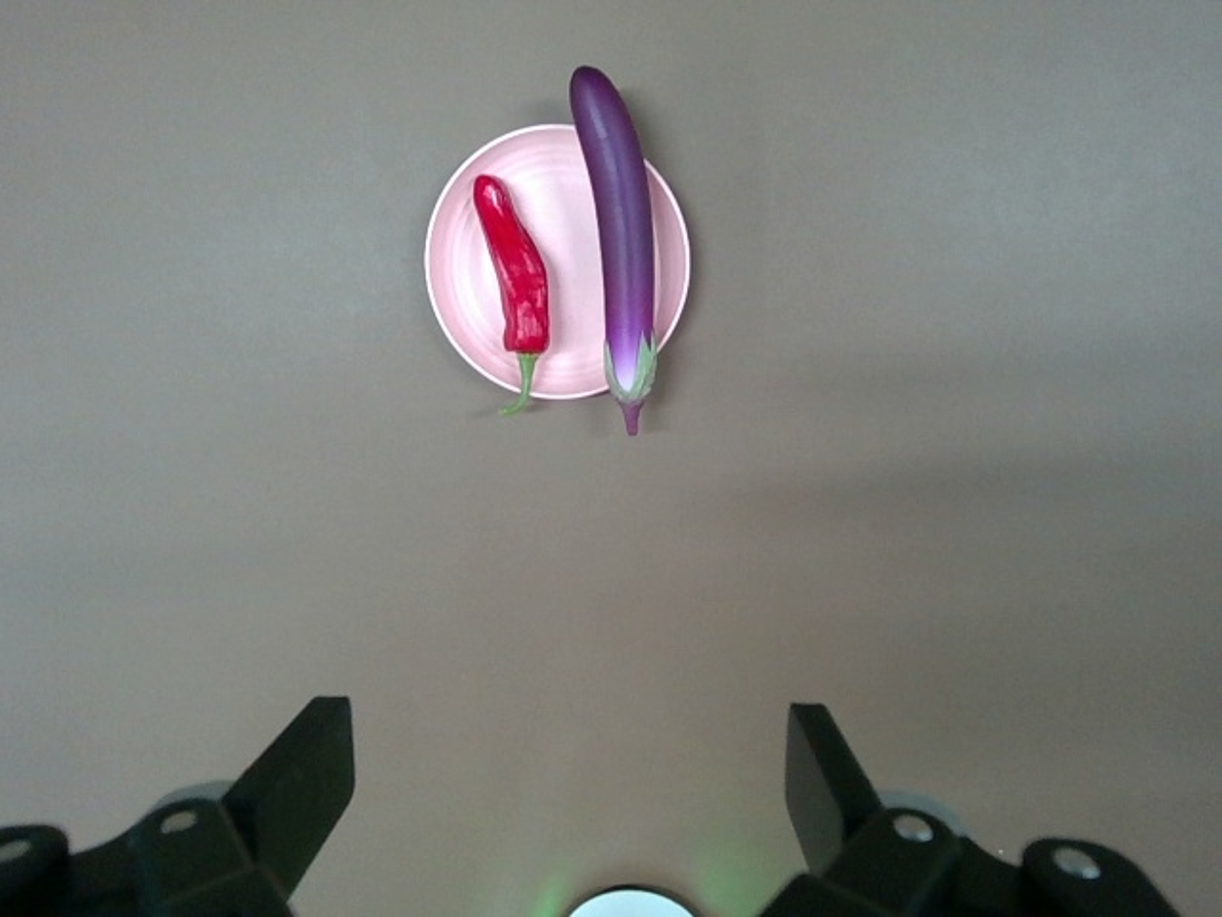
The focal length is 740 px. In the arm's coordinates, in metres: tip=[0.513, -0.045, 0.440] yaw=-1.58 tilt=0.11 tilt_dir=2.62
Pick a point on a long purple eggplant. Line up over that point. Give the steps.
Long purple eggplant: at (608, 138)
Going straight down, the gripper lands at: (632, 445)
Offset right in the image ≈ -0.009 m
Offset up in the image ≈ 0.216 m
Image right, in the arm's axes = (cos(yaw), sin(yaw)) = (cos(-1.58), sin(-1.58)) = (-0.009, -1.000)
Image up, in the arm's axes = (-sin(yaw), cos(yaw)) = (1.000, -0.009)
Move = offset right × image right + offset up × image up = -0.009 × (-0.009, -1.000) + 0.216 × (1.000, -0.009) = (0.216, 0.007) m
New position = tip + move = (0.513, -0.045) + (0.216, 0.007) = (0.729, -0.038) m
Distance to move = √(0.216² + 0.007²) = 0.216 m
Lined up to begin with (within 0.02 m)? 0.216 ≥ 0.02, so no
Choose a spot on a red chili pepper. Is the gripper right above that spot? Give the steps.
Red chili pepper: at (510, 247)
Going straight down, the gripper lands at: (632, 445)
Offset right in the image ≈ -0.083 m
Offset up in the image ≈ 0.152 m
Image right, in the arm's axes = (cos(yaw), sin(yaw)) = (cos(-1.58), sin(-1.58)) = (-0.009, -1.000)
Image up, in the arm's axes = (-sin(yaw), cos(yaw)) = (1.000, -0.009)
Move = offset right × image right + offset up × image up = -0.083 × (-0.009, -1.000) + 0.152 × (1.000, -0.009) = (0.153, 0.082) m
New position = tip + move = (0.513, -0.045) + (0.153, 0.082) = (0.666, 0.037) m
Distance to move = √(0.153² + 0.082²) = 0.174 m
Lined up (within 0.02 m)? 0.174 ≥ 0.02, so no
